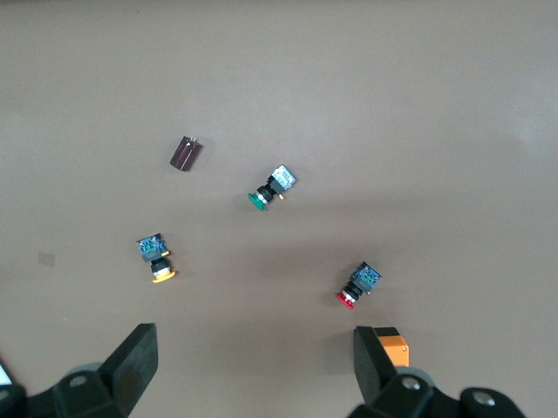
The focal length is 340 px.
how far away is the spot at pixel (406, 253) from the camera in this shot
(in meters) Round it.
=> Roughly 0.58 meters from the viewpoint.
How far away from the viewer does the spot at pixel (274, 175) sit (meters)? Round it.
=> 0.54 meters or so.
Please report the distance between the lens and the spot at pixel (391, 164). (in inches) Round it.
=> Depth: 22 inches.
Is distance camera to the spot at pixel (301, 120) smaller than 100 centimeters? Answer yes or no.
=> yes
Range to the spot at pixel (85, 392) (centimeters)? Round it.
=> It's roughly 10 centimeters from the lens.
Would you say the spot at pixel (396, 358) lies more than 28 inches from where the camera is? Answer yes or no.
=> no
